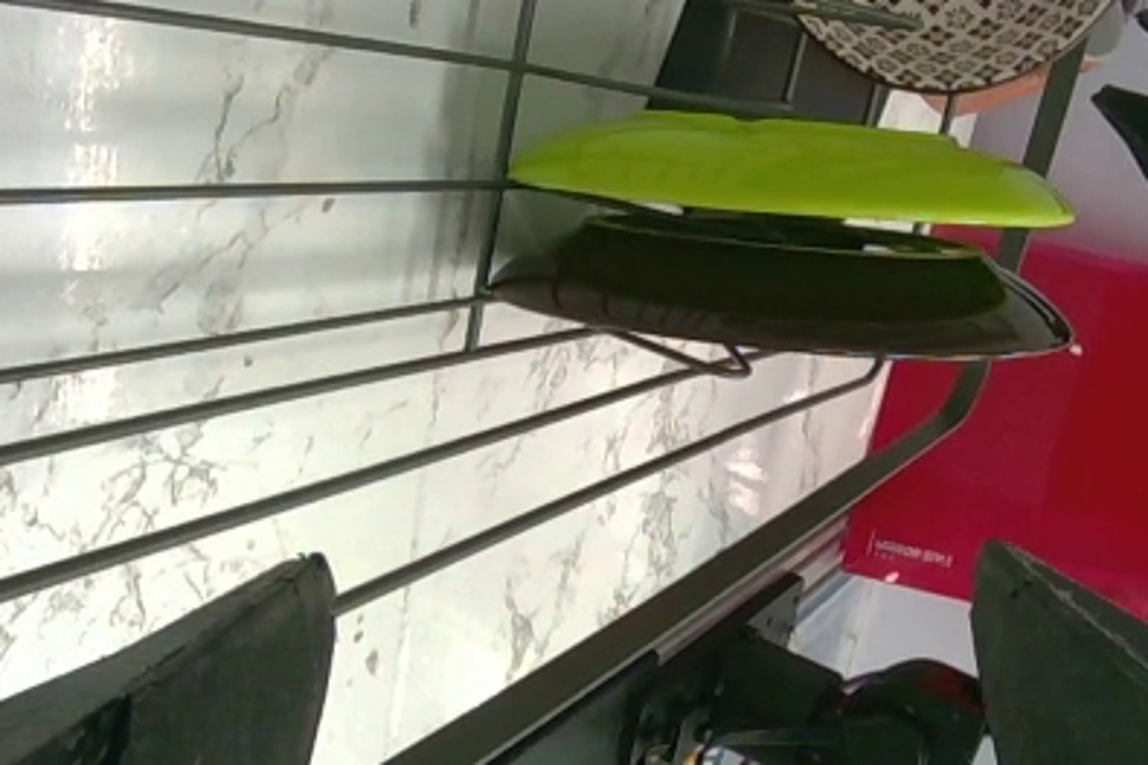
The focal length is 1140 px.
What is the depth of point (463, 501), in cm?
36.5
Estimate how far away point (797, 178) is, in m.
0.25
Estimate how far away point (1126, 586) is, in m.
0.76
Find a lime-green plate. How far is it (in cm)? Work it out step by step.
Position in the image: (658, 158)
Edges: (537, 149), (1047, 185)
Size in pixels = sqrt((1047 - 537)^2 + (185 - 149)^2) = 511 px
Real size: about 12.5 cm
Depth = focal length * real size / size in pixels = 1140 * 12.5 / 511 = 27.9 cm
